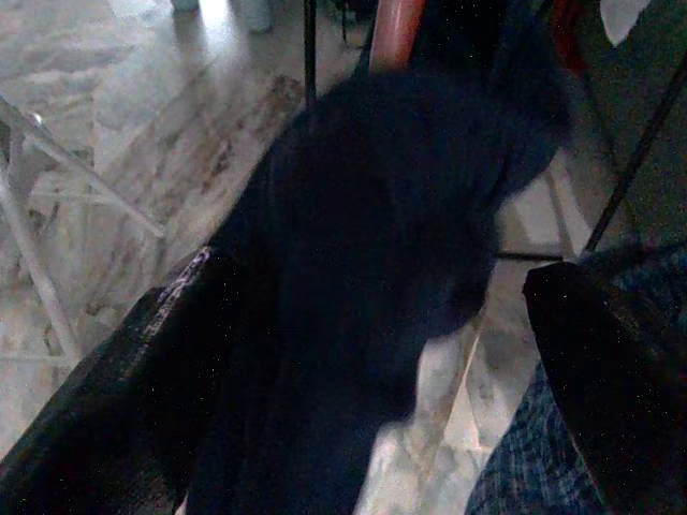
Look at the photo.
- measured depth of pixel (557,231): 92.9 cm
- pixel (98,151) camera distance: 103.1 cm
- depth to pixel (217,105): 111.0 cm
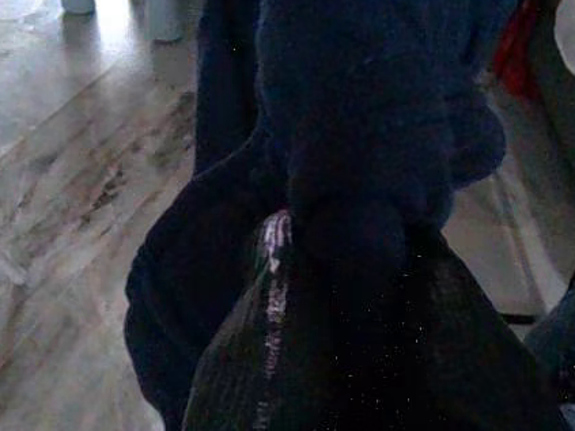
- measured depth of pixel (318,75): 7.8 cm
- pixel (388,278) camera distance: 6.7 cm
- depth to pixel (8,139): 110.9 cm
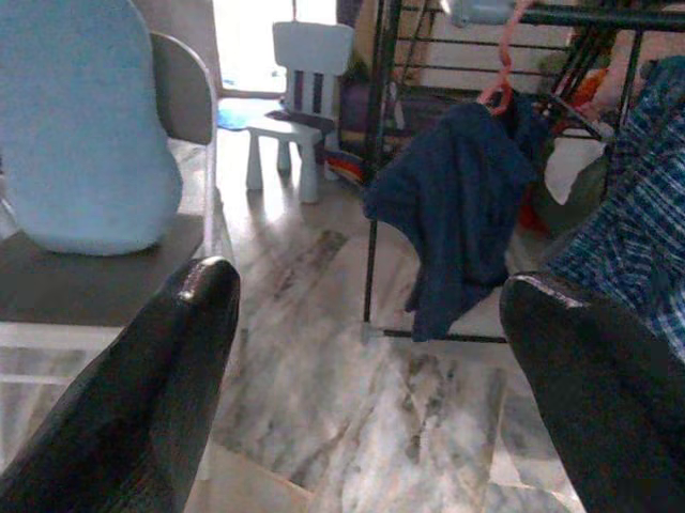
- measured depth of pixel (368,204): 42.1 cm
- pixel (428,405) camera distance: 102.4 cm
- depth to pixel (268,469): 87.9 cm
